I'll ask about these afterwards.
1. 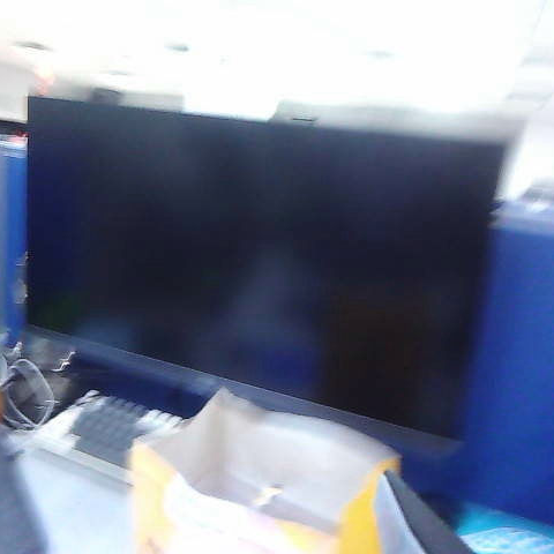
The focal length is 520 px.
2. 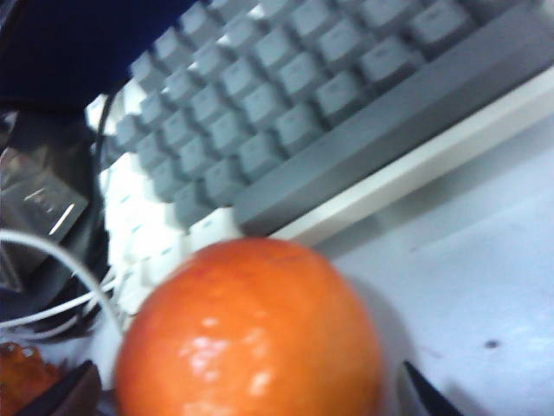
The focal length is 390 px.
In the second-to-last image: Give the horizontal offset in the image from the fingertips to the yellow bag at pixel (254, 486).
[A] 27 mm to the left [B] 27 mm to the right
[B] 27 mm to the right
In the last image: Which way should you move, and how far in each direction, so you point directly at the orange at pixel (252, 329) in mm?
3 mm to the right; 16 mm up.
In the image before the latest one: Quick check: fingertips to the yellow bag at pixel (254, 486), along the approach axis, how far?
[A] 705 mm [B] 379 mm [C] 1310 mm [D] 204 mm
[D] 204 mm
